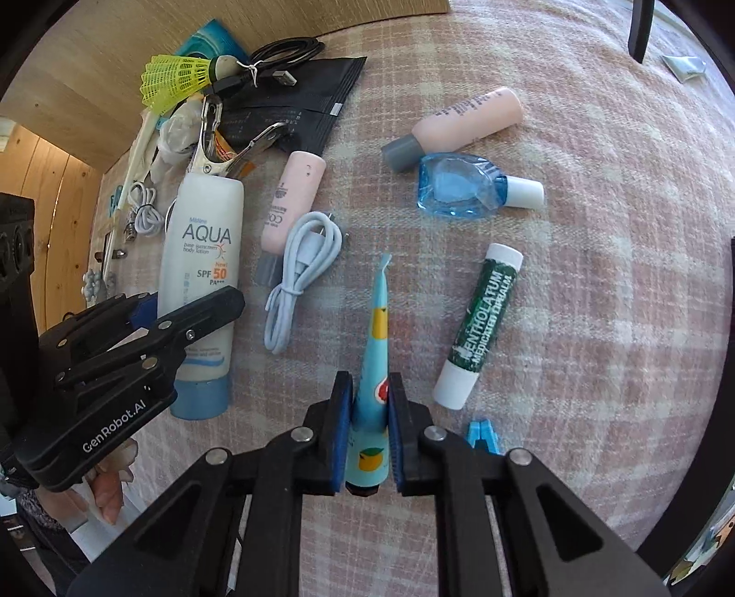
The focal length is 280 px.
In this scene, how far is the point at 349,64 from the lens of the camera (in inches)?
5.04

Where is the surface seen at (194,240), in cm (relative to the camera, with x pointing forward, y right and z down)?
(11.9, -8.7, -3.3)

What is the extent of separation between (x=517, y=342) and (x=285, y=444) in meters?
0.103

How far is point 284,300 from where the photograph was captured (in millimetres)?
131

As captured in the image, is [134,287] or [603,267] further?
[134,287]

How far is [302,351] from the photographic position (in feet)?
0.488

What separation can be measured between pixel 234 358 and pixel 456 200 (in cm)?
15.7

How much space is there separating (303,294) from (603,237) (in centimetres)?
15.7

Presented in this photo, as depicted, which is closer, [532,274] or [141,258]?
[532,274]

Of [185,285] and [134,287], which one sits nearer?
[185,285]

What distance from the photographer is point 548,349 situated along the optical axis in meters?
0.109

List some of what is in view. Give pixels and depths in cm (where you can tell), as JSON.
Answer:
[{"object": "green Mentholatum lip balm", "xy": [480, 326], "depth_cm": 10.6}, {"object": "white cable", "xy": [302, 275]}, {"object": "blue bottle", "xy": [464, 190], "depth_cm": 10.8}, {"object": "light blue hand cream tube", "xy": [375, 367], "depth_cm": 10.9}, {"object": "pink plaid cloth", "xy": [597, 275], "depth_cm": 10.0}]

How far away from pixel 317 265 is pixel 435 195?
61 mm

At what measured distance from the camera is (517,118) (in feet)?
0.336

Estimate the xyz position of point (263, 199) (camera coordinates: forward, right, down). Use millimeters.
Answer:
(157, -65, -66)

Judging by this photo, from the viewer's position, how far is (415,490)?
0.063 m

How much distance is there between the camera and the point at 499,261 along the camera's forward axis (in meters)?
0.103

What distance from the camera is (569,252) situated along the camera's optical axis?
0.343 ft
